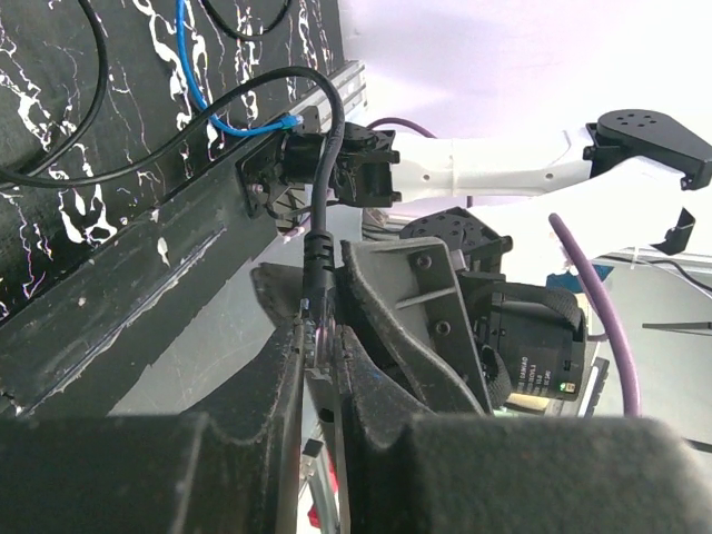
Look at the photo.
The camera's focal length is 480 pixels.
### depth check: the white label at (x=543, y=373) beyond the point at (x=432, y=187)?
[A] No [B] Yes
A

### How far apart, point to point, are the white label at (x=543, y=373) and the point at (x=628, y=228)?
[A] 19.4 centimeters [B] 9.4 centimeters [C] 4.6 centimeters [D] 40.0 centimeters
A

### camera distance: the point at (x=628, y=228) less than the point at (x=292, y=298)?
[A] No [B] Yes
A

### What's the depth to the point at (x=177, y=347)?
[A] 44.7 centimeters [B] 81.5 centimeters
A

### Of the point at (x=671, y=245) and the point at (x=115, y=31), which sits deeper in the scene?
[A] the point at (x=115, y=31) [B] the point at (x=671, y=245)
B

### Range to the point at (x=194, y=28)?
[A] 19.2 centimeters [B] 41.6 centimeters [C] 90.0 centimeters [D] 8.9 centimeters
B

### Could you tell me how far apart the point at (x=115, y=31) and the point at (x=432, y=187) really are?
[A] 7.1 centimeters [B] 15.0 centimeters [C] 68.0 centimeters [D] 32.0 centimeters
D

